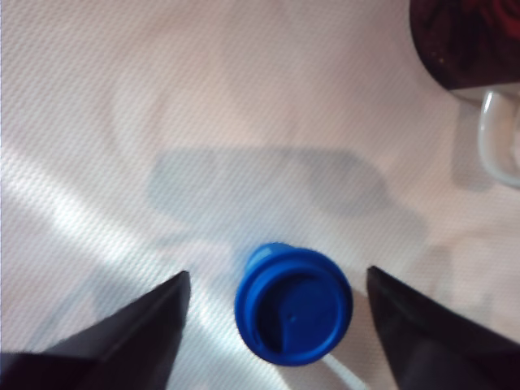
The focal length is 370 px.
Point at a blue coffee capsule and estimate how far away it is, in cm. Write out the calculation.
Pixel: (292, 305)
Edges: (274, 363), (312, 250)
Apparent span = √((312 - 274)² + (363 - 250)²) = 119 px
True span ≈ 3.3 cm
Depth = focal length × true span / apparent span = 370 × 3.3 / 119 = 10.3 cm
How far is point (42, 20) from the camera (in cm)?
12.6
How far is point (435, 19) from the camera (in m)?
0.133
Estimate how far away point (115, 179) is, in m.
0.138
